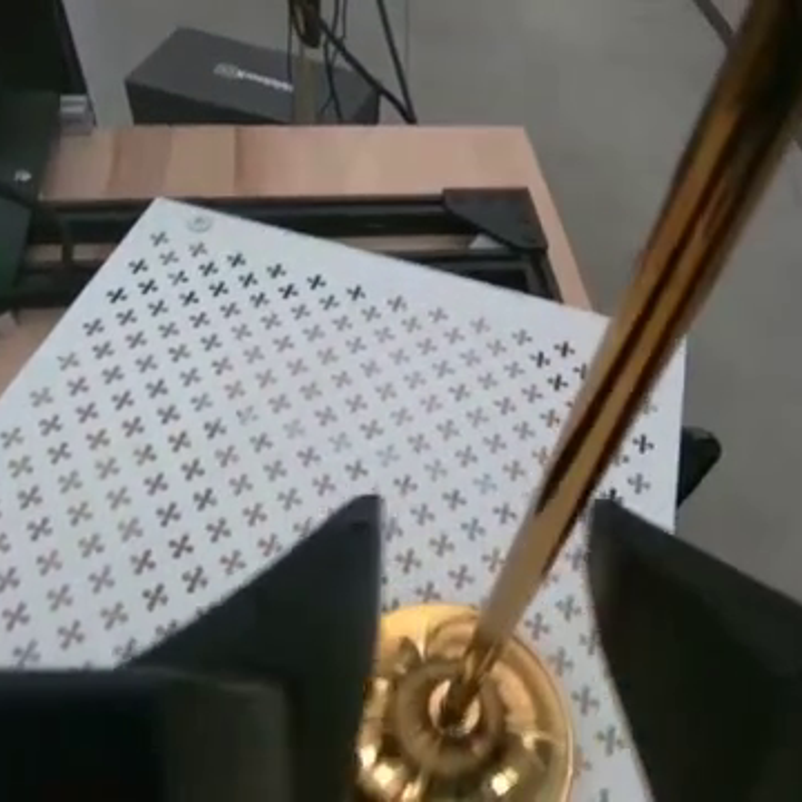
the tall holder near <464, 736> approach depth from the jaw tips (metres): 0.034
